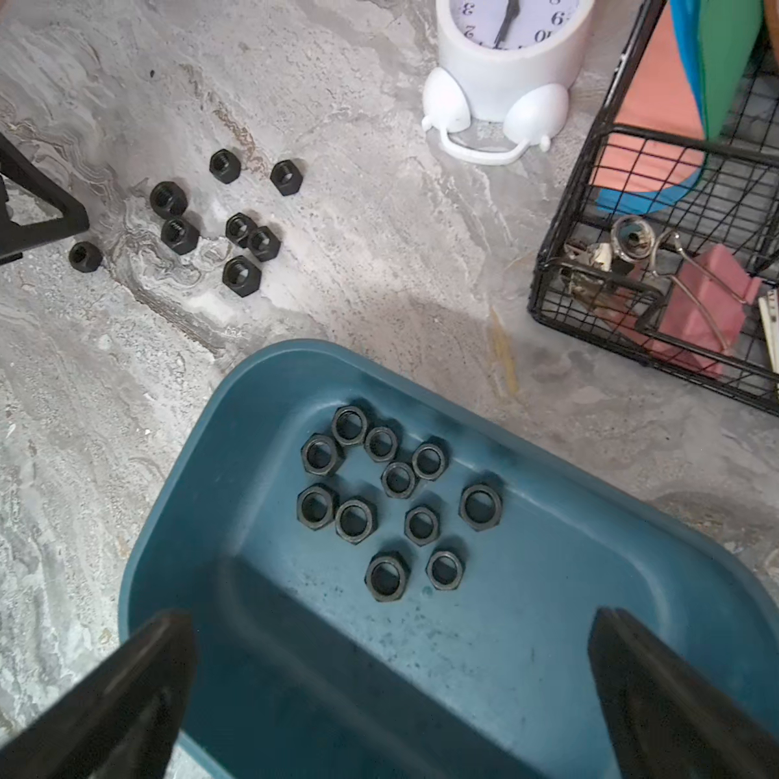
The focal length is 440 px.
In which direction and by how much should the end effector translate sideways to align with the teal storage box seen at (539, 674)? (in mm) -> Should be 67mm right.
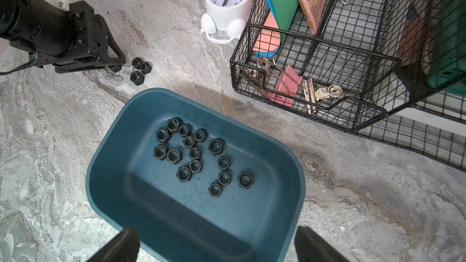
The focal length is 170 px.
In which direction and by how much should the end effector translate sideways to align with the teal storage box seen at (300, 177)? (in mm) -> Should be 86mm right.
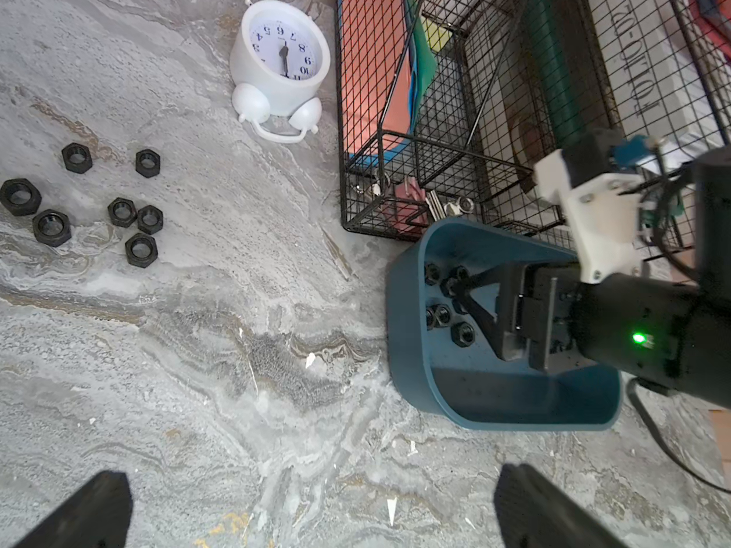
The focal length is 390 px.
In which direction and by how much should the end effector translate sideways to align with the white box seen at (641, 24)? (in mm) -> Should be 271mm right.
